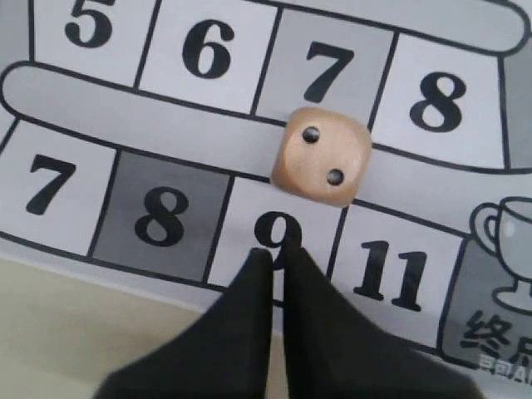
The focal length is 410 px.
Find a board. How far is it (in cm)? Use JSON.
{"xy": [146, 110], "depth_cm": 16.1}
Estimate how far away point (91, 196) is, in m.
0.162
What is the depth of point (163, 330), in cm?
16.1
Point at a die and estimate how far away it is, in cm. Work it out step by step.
Pixel: (322, 161)
Opposite edges: (310, 199), (336, 113)
Size in pixels = √((336 − 310)² + (199 − 113)²) = 90 px
Actual size ≈ 2.9 cm
Distance = focal length × actual size / size in pixels = 410 × 2.9 / 90 = 13.2 cm
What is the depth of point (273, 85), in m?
0.160
